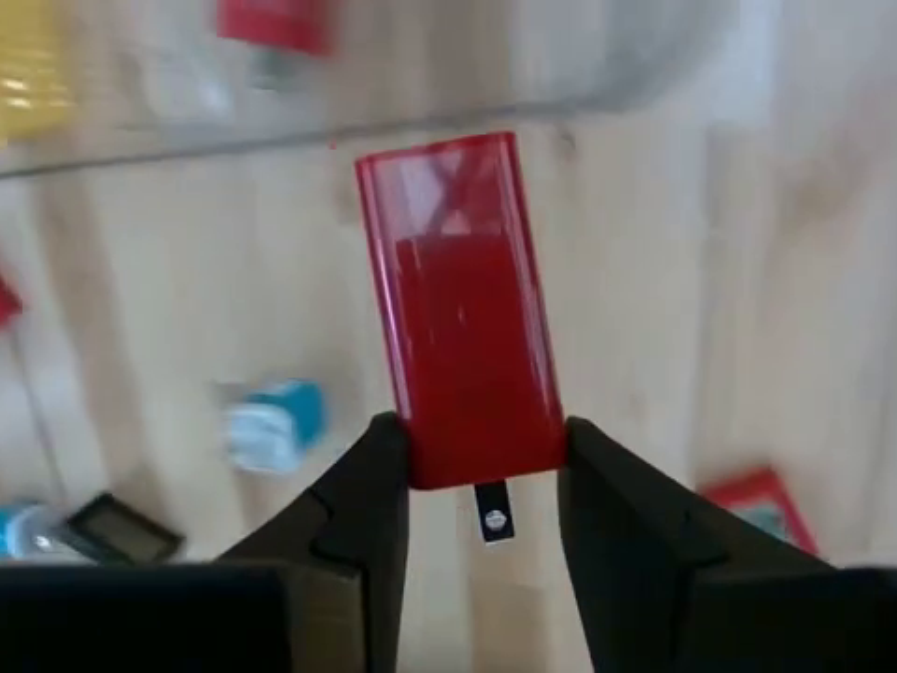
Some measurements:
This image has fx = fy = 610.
object width the red translucent rectangular block at (x=440, y=189) (millimeters) = 25
sensor-to-red translucent rectangular block at (x=440, y=189) distance (millimeters) = 96
physical length of the red translucent rectangular block at (x=440, y=189) (millimeters) = 54
